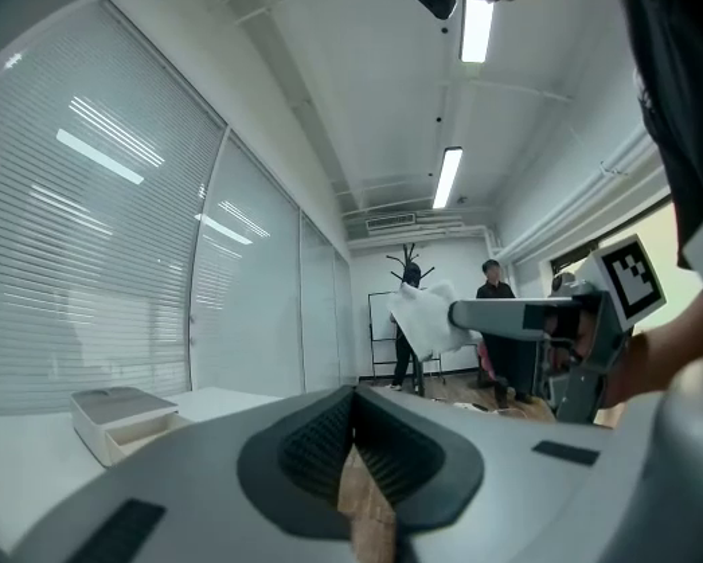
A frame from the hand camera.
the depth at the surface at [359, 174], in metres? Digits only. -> 2.99
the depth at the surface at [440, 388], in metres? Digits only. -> 2.79
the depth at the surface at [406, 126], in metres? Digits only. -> 2.14
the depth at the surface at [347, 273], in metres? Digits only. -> 3.84
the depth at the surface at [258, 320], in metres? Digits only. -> 1.21
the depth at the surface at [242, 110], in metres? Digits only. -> 1.12
